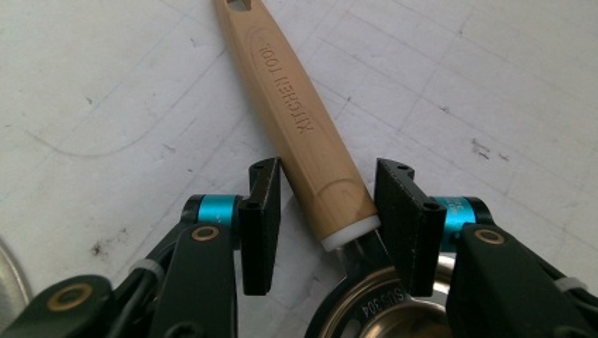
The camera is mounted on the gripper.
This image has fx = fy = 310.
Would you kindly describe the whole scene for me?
A black gripper with blue accents has its two jaws on either side of a kitchen utensil with a light brown handle and a metal end. The utensil extends over a pale, marked surface with faint lines. Part of another rounded metal item shows at the left edge.
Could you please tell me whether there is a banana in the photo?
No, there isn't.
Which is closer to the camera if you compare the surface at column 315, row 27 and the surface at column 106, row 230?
surface at column 106, row 230
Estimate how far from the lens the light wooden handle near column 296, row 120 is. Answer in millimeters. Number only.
102
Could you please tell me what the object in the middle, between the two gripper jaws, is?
It is a kitchen utensil with a light brown handle.
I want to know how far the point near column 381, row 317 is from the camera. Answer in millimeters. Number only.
82
